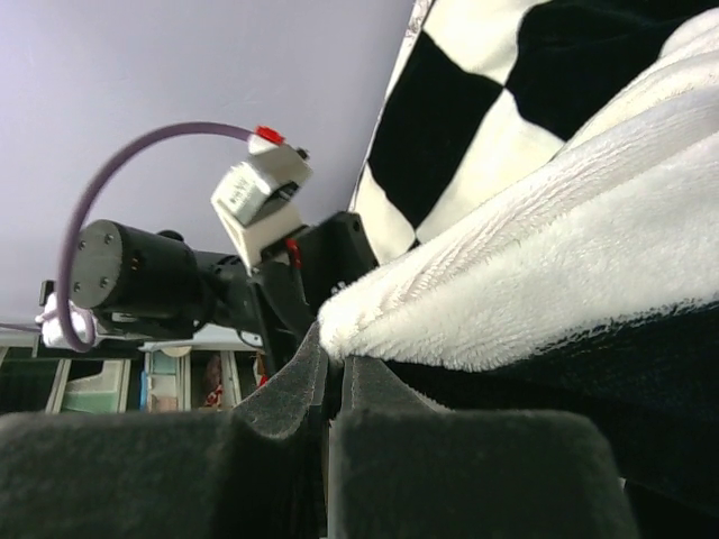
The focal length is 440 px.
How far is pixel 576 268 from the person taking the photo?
4.61 inches

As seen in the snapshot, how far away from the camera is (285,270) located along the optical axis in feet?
0.857

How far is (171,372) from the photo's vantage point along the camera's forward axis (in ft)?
7.989

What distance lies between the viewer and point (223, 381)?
101.60 inches

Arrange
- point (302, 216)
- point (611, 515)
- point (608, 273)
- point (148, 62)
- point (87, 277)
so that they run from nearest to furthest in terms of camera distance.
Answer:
point (611, 515) → point (608, 273) → point (87, 277) → point (148, 62) → point (302, 216)

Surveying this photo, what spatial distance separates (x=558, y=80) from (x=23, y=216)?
80.8cm

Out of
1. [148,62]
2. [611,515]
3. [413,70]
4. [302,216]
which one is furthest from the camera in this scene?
[302,216]

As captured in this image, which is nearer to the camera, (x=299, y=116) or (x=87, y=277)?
(x=87, y=277)

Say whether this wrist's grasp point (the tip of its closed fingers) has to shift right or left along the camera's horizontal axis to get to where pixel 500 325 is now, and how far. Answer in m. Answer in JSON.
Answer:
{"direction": "right", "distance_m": 0.043}

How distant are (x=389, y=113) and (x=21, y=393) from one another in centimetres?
245.1

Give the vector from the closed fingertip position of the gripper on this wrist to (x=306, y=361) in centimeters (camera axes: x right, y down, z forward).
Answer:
(-0.8, 0.1, -4.5)

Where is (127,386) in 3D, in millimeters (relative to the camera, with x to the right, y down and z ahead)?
(-1233, 598, 2284)

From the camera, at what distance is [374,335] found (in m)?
0.114

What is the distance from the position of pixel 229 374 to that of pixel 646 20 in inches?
104.51

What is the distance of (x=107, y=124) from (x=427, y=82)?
0.529m

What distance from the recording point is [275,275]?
255 millimetres

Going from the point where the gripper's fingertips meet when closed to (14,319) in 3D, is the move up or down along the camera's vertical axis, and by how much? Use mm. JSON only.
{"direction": "down", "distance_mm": 68}

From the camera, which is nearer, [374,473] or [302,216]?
[374,473]

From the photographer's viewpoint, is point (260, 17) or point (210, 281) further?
point (260, 17)

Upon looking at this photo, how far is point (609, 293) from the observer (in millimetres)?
118

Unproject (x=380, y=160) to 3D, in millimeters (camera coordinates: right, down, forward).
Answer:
(20, -128, 500)

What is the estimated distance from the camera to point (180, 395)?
2.341m

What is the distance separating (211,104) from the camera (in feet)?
2.332

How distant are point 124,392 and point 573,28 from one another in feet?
8.262

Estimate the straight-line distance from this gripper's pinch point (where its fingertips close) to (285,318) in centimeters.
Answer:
10.9

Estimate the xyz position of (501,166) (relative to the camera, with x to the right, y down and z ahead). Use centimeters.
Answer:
(10.7, -8.2, 34.0)

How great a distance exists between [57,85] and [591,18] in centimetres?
69.1
